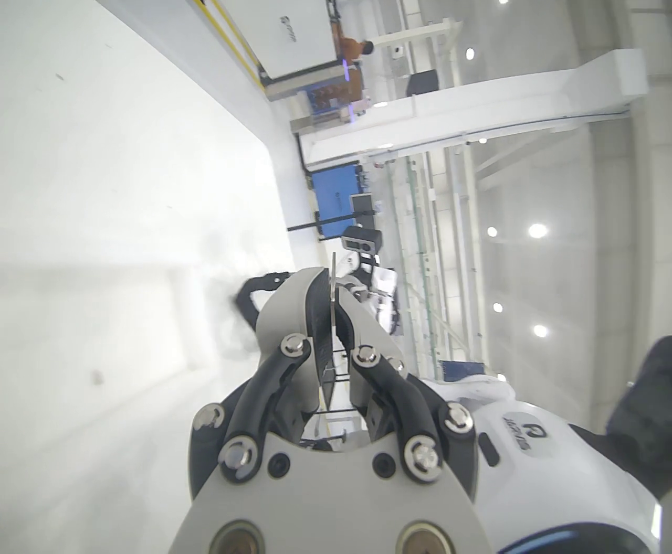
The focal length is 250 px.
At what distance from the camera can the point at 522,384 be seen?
4.913 metres

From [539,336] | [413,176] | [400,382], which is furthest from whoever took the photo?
[413,176]

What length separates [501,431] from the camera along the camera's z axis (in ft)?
1.307

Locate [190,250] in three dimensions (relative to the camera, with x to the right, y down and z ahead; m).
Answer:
(-0.205, -0.055, 0.358)

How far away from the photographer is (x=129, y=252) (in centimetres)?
25.4

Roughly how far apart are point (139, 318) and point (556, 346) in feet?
19.288

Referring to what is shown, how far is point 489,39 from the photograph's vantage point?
4012 millimetres

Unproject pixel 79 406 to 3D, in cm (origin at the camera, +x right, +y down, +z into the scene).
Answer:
(-19.0, 8.9, 17.3)

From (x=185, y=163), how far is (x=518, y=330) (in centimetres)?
602.0

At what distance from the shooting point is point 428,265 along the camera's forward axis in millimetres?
5910

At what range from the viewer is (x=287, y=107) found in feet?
13.726

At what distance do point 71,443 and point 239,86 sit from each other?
324.7 centimetres

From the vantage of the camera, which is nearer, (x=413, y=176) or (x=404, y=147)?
(x=404, y=147)

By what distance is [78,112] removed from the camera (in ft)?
0.713

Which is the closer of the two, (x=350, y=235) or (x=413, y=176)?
(x=350, y=235)

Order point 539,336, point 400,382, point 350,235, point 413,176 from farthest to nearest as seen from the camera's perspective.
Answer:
point 413,176 → point 539,336 → point 350,235 → point 400,382

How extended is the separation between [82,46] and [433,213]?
237.70 inches

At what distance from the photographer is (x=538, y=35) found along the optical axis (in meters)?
3.384

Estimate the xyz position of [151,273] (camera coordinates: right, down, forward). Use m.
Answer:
(-0.197, -0.016, 0.269)

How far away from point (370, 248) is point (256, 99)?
3445 mm

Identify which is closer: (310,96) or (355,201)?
(355,201)

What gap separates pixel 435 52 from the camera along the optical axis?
14.563 ft

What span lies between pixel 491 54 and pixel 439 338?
567.0cm
